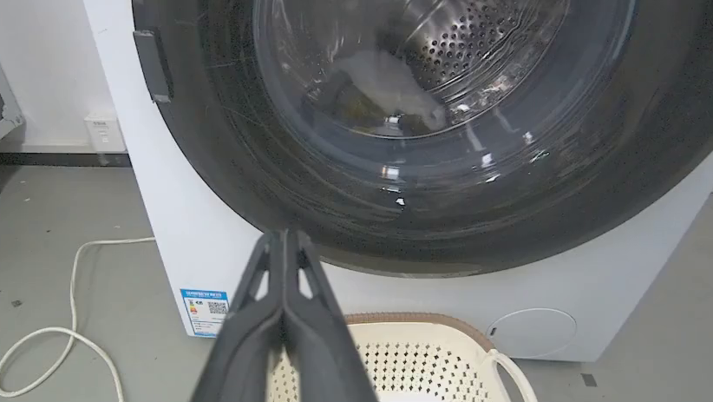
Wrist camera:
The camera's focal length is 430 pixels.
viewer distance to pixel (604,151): 39.6 cm
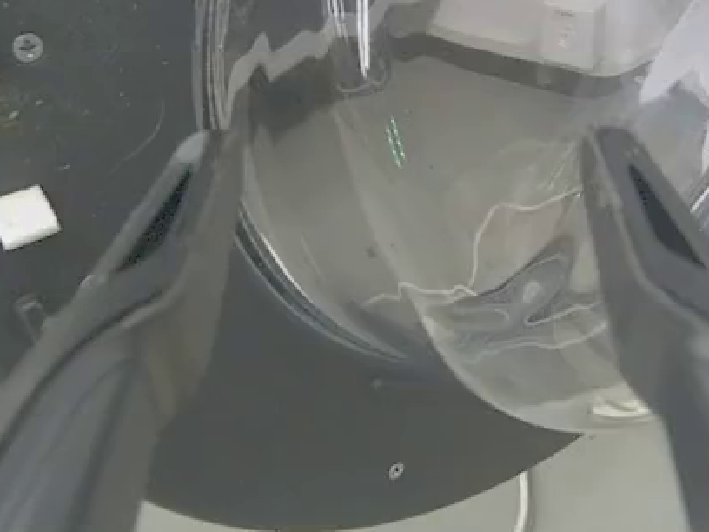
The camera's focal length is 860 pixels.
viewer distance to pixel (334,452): 33.2 cm
